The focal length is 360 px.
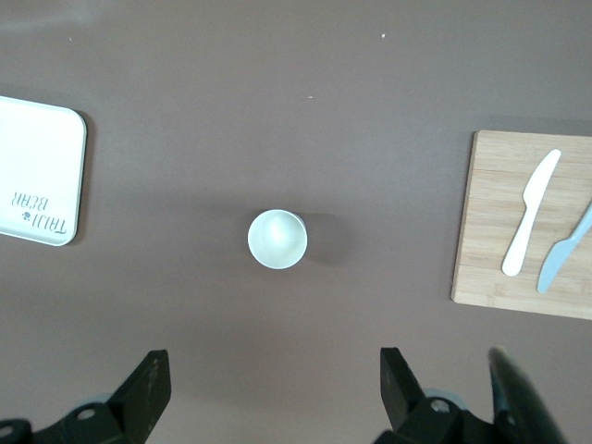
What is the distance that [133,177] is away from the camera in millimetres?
557

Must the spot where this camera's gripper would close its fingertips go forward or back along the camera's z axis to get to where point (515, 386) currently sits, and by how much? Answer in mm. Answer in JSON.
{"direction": "back", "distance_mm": 55}

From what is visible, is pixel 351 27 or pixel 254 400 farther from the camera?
pixel 254 400

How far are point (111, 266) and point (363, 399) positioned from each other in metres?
0.450

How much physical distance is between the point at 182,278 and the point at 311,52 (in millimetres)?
389

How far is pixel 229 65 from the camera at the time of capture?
51.8cm

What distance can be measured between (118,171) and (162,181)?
75 millimetres

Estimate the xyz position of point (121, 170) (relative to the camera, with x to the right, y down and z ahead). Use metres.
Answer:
(-0.277, -0.083, 0.559)

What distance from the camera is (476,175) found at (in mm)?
476

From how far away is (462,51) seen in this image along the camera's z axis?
47.4cm

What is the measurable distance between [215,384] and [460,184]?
0.482 metres

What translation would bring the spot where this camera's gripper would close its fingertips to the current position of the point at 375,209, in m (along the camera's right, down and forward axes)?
(0.121, -0.080, 0.348)

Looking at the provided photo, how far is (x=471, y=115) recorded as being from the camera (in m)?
0.481

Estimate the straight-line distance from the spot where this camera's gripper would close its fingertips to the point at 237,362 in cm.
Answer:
43.9

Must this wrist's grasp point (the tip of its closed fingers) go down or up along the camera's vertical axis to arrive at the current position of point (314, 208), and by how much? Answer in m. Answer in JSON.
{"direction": "up", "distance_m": 0.081}

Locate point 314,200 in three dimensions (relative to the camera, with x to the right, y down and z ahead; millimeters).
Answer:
(24, -34, 522)

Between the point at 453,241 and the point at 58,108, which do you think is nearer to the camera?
the point at 453,241

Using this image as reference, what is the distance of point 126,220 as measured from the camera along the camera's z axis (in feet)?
1.858

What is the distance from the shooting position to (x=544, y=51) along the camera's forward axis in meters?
0.461

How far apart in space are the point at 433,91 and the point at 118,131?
46.9cm

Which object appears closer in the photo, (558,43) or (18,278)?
(558,43)

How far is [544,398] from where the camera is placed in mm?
504

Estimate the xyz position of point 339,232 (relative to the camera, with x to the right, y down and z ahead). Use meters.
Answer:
(0.059, 0.013, 0.522)

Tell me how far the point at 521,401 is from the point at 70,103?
0.666 m

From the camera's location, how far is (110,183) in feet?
1.849

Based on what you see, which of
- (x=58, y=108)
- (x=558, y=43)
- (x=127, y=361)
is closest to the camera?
(x=558, y=43)

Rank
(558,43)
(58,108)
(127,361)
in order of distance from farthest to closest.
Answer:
(127,361) > (58,108) > (558,43)
